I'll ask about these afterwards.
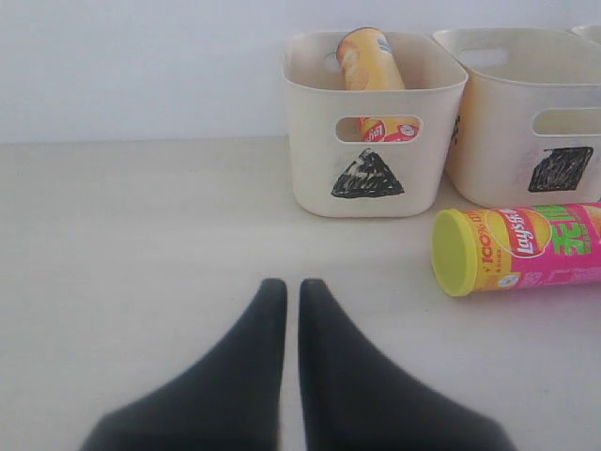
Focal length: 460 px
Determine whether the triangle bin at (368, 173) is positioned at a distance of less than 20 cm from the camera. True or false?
False.
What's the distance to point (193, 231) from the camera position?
Approx. 47.4 cm.
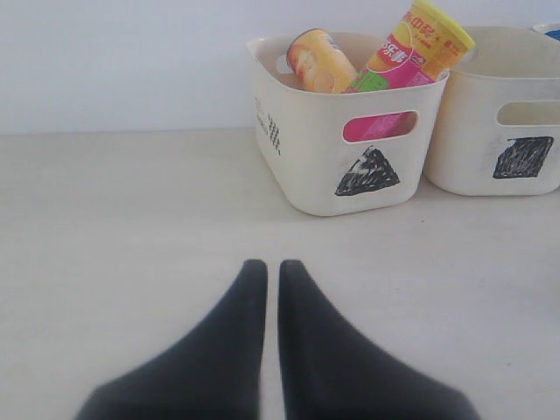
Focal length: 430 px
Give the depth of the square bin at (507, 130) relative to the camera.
Approx. 45.5 cm.
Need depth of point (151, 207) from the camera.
Approx. 48.8 cm.
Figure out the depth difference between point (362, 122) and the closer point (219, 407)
Approx. 35.5 cm.
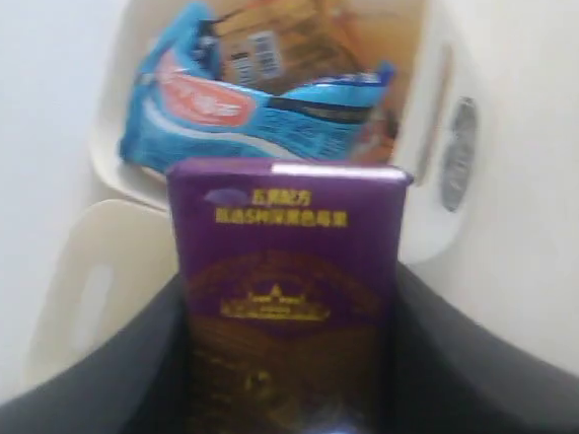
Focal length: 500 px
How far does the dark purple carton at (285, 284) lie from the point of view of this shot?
Approx. 9.6 cm.
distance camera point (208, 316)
Approx. 9.9 cm.
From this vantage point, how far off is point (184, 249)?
Approx. 9.7 cm.
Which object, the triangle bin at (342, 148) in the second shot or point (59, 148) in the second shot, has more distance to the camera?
Point (59, 148) in the second shot.
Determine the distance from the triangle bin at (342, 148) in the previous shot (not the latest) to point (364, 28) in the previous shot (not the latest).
Approx. 27.9 cm.
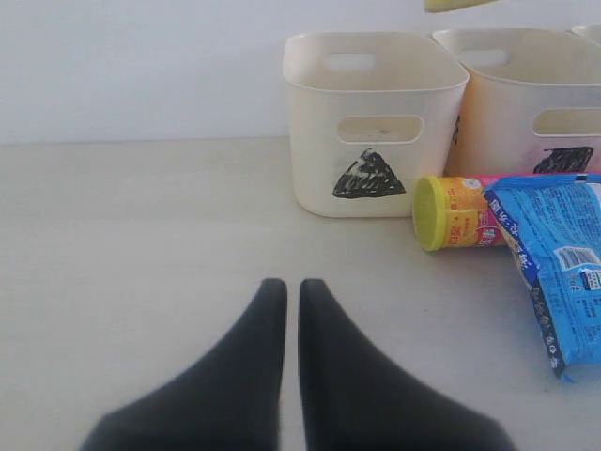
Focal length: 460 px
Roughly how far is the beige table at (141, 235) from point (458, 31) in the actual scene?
Approx. 48.1 cm.
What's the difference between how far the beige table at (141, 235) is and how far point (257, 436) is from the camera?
Approx. 41.9 cm.
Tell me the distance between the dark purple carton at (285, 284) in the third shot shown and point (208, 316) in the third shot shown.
Approx. 1.7 cm.
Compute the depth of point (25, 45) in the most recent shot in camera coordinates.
Approx. 57.3 cm.
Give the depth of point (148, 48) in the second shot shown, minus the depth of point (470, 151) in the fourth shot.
10.1 cm.
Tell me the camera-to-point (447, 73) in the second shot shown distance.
Approx. 41.3 cm.
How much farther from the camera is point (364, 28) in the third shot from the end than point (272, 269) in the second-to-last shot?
51.9 cm.
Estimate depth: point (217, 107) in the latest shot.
Approx. 64.1 cm.
